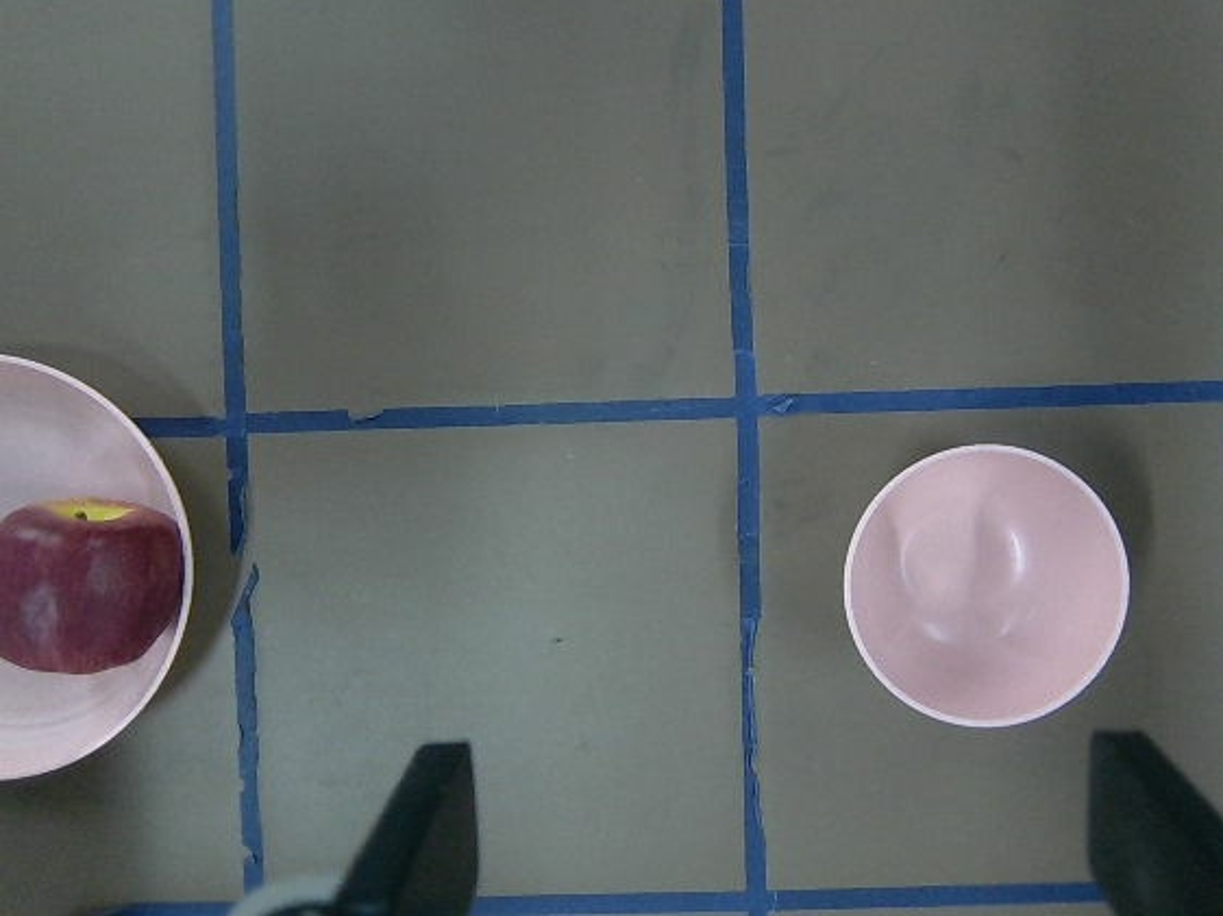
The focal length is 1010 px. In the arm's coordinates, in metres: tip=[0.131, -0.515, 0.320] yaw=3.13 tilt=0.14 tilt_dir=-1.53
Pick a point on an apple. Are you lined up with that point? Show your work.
Apple: at (90, 566)
Going straight down, the gripper lands at: (738, 545)
Error right in the image ≈ -0.264 m
Error up in the image ≈ 0.003 m
Image right, in the arm's axes = (cos(yaw), sin(yaw)) = (cos(3.13), sin(3.13)) = (-1.000, 0.012)
Image up, in the arm's axes = (-sin(yaw), cos(yaw)) = (-0.012, -1.000)
Move = error right × image right + error up × image up = -0.264 × (-1.000, 0.012) + 0.003 × (-0.012, -1.000) = (0.264, -0.006) m
New position = tip + move = (0.131, -0.515) + (0.264, -0.006) = (0.395, -0.521) m
Length of the move = √(0.264² + (-0.006)²) = 0.264 m
Lined up (within 0.02 m)? 0.264 ≥ 0.02, so no
